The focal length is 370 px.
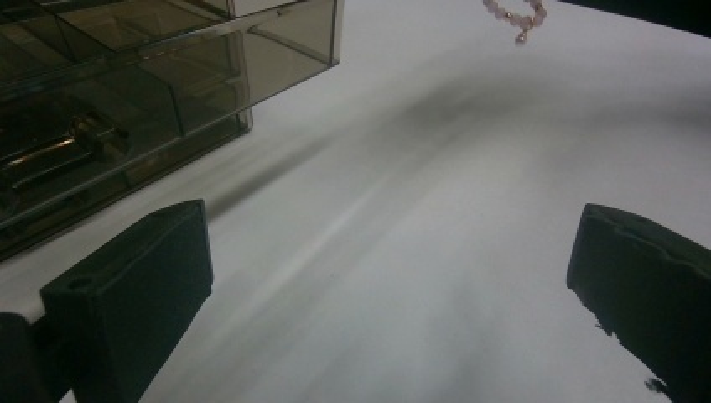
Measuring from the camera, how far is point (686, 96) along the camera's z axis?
320 mm

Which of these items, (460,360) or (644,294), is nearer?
(644,294)

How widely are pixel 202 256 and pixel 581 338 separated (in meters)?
0.152

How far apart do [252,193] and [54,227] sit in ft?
0.292

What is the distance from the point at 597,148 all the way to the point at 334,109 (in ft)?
0.612

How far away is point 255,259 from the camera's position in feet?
0.545

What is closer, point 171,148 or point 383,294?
point 383,294

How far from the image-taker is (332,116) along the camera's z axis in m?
0.256

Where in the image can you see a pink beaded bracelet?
(513, 15)

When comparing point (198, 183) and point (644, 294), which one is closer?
point (644, 294)

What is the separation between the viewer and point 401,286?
0.162 m

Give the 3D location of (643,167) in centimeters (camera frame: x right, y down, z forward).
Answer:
(19.1, -2.3, 23.9)

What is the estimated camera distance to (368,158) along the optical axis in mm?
225

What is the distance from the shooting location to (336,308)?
0.499 ft

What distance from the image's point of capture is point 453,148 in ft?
0.783

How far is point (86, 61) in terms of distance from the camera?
0.085 meters

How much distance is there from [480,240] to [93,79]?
167 millimetres

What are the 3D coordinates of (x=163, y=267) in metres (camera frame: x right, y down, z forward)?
(-0.037, 0.013, 0.069)
